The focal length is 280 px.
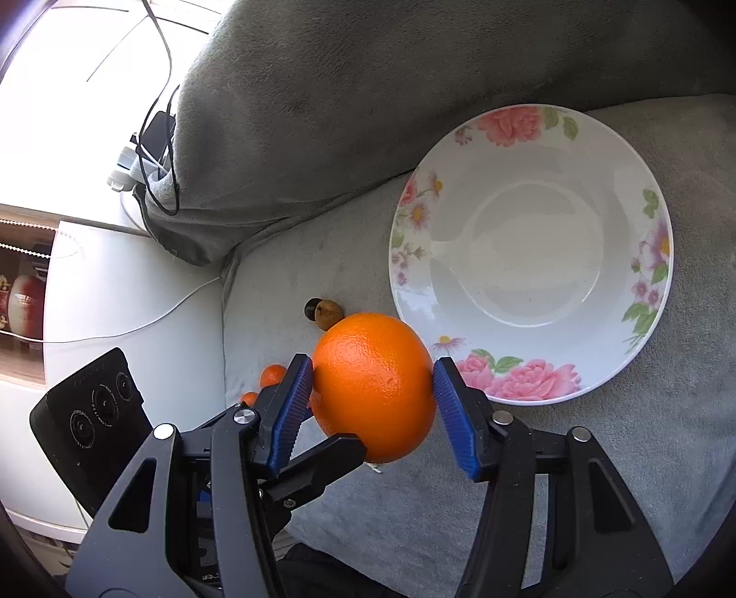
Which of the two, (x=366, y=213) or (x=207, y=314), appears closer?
(x=366, y=213)

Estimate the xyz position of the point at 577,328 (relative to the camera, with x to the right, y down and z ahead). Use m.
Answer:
(0.111, 0.020, 0.121)

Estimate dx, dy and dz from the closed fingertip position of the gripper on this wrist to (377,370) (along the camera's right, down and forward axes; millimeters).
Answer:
(2, -4, -19)

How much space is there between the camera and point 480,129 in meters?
0.157

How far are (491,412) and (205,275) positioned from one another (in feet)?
1.813

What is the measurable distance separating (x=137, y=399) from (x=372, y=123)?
24.0 centimetres

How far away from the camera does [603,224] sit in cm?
11.6

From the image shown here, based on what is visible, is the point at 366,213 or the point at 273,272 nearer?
the point at 366,213

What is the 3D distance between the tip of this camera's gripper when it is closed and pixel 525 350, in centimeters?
8.6

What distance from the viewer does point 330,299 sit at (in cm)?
28.3

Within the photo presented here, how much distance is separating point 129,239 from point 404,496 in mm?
575

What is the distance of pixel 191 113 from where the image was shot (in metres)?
0.134

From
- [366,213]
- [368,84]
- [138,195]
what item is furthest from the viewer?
[138,195]

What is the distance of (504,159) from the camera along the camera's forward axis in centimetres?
15.8

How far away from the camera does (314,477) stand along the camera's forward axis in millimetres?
90

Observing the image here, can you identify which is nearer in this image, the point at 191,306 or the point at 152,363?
the point at 152,363

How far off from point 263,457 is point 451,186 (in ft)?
0.614

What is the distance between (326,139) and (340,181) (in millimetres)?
69

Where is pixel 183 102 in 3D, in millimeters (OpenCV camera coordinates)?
(-122, -123, 126)

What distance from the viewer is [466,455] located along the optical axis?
0.069 m

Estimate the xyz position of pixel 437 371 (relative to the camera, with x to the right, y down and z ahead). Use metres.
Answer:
(0.027, 0.033, 0.109)

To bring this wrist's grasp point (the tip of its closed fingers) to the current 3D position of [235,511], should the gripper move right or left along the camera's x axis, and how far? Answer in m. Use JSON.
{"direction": "left", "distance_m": 0.029}

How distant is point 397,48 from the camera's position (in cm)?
11.0

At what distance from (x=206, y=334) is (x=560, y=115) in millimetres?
600

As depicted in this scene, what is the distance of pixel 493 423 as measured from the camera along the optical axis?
7.1 cm

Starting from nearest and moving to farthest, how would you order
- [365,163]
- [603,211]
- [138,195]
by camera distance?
[603,211] → [365,163] → [138,195]

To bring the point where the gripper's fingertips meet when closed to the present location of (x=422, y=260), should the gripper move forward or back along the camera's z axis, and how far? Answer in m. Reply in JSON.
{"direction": "forward", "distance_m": 0.061}
